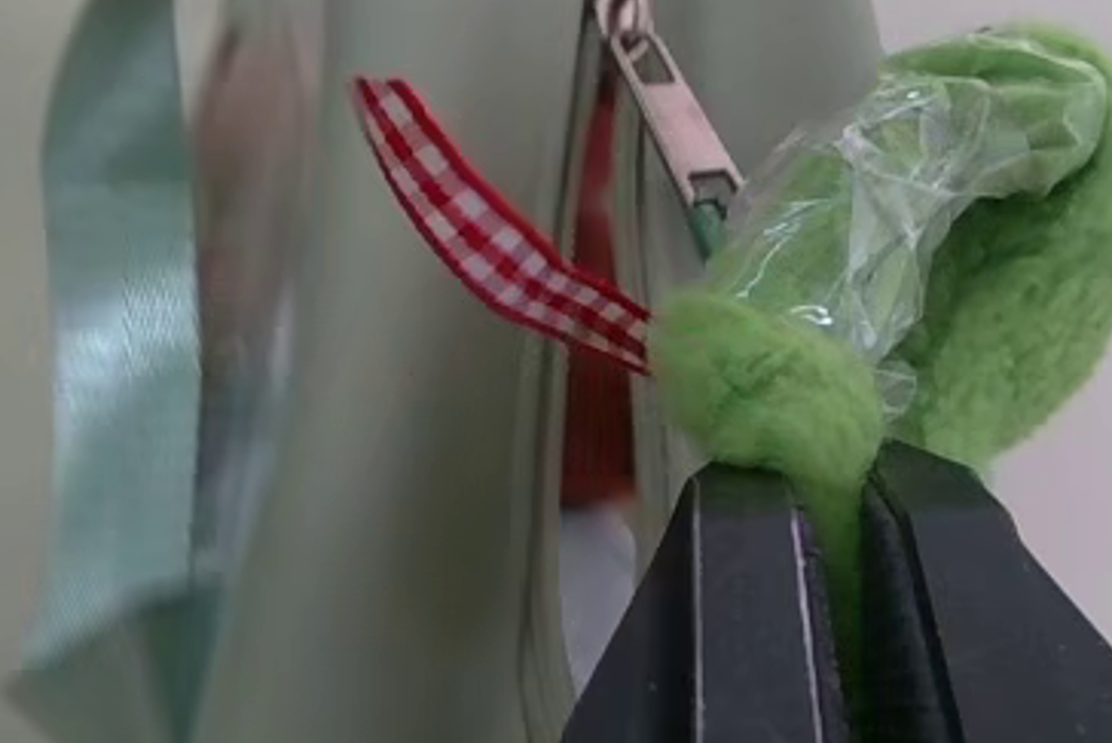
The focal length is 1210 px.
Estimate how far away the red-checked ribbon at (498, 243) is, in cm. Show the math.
Actual size: about 3.3 cm
Opposite edges: (358, 109), (629, 369)
Apparent size = sqrt((629 - 358)^2 + (369 - 109)^2) = 376 px
Distance = focal length * actual size / apparent size = 1210 * 3.3 / 376 = 10.6 cm
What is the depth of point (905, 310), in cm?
9.8
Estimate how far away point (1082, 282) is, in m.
0.11
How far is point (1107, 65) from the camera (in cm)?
10.8
